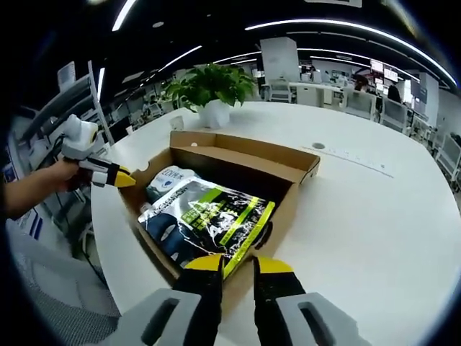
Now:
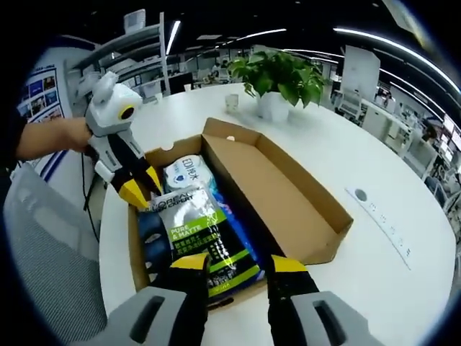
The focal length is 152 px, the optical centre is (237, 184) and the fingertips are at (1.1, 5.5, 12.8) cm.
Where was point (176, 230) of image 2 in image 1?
[187, 214]
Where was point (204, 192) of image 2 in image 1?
[195, 181]
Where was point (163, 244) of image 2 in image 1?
[180, 230]
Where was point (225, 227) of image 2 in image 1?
[227, 194]
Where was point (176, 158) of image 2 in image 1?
[155, 173]
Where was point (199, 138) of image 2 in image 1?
[169, 151]
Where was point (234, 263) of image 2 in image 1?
[245, 219]
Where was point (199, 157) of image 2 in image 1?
[175, 166]
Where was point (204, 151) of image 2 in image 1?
[177, 160]
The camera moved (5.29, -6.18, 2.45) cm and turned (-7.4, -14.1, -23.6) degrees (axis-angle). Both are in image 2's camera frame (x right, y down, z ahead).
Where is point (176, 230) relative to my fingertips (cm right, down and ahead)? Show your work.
In image 1: (187, 214)
Lens distortion: too large to triangulate
Depth ~ 17.1 cm
Right of the camera ~ -7.5 cm
Down from the camera ~ 5.6 cm
From the fingertips = (right, down, depth) - fingertips = (-7.5, 5.6, 17.1) - (1.1, 5.5, 12.8) = (-8.6, 0.1, 4.3) cm
Would the fingertips close on that exact spot? no
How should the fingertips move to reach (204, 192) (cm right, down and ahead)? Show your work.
In image 1: (195, 181)
Lens distortion: small
Without the rotation = (195, 181) rotated by (7.4, 14.1, 23.6) degrees = (241, 153)
Parallax in y = 153 - 192 = -39 px
Pixels from centre = 153 - 184 = -31 px
Depth = (focal length * move down - pixels from centre * move ahead) / parallax = (152 * (-6.18) - (-31) * 2.45) / (-39) = (-939.36 - (-75.95)) / (-39) = -863.41 / (-39) = 22.1 cm
Right of the camera ~ -5.0 cm
Down from the camera ~ 1.2 cm
From the fingertips = (right, down, depth) - fingertips = (-5.0, 1.2, 22.1) - (1.1, 5.5, 12.8) = (-6.1, -4.3, 9.3) cm
Would the fingertips close on that exact spot? no
